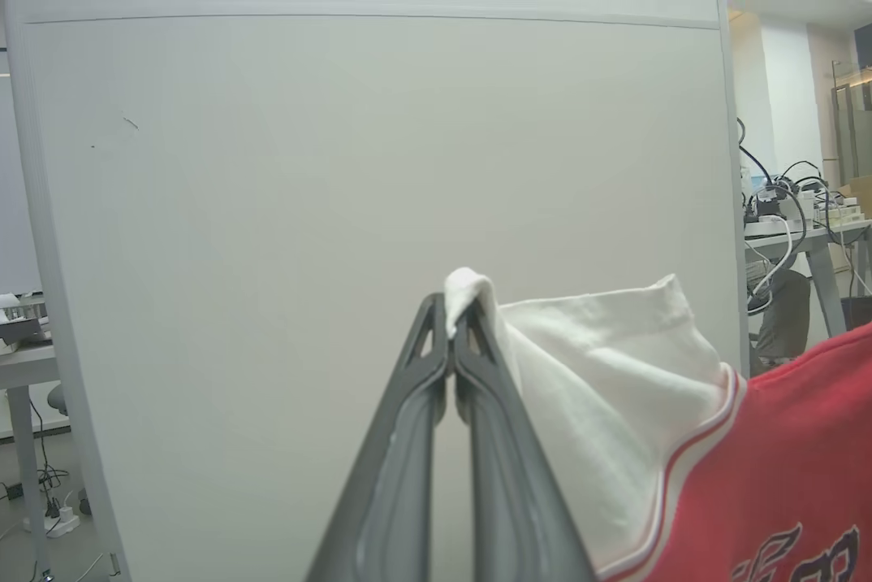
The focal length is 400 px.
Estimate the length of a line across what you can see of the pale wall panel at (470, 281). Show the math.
Physical size ≈ 103.9 cm
Endpoints: (46, 296), (740, 273)
Apparent size = √((740 - 46)² + (296 - 273)²) = 694 px
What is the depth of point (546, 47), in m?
0.566
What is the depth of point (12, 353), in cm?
53.7
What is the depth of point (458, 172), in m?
0.564
